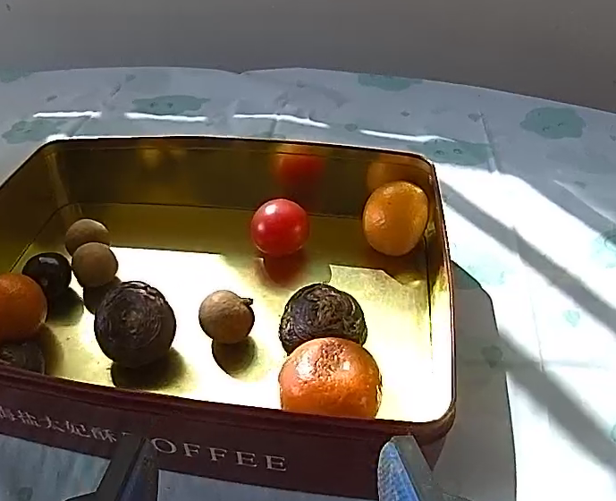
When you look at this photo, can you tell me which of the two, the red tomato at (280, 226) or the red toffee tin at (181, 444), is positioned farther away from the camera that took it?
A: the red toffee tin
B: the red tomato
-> B: the red tomato
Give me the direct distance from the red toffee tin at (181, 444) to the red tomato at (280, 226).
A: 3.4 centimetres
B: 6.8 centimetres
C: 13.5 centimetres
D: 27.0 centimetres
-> C: 13.5 centimetres
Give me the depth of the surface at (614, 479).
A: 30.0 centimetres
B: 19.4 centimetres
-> B: 19.4 centimetres
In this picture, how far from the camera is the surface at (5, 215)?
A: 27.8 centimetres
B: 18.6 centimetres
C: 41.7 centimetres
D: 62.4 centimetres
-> A: 27.8 centimetres
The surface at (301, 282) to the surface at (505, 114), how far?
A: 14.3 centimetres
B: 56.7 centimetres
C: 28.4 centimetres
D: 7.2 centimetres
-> C: 28.4 centimetres
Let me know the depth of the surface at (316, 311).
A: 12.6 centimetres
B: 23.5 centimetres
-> B: 23.5 centimetres
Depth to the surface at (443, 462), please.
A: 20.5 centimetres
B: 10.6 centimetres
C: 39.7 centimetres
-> A: 20.5 centimetres
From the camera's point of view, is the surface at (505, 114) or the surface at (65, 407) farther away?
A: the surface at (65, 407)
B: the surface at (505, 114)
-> B: the surface at (505, 114)
